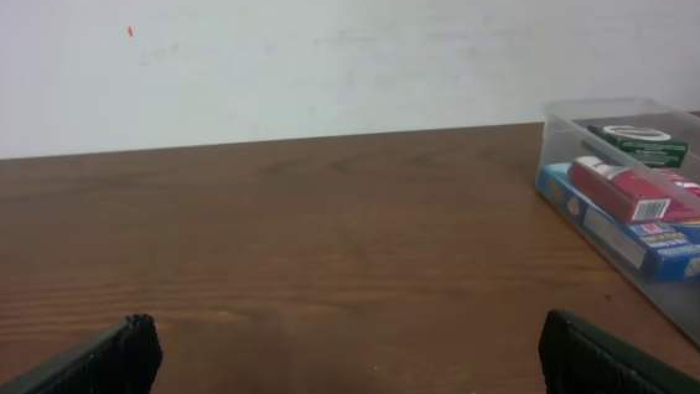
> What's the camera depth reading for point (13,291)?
347 millimeters or so.
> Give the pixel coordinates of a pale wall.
(312,41)
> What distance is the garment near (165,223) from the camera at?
I can't see the garment here.
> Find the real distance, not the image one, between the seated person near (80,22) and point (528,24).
No seated person in view, so I can't say.
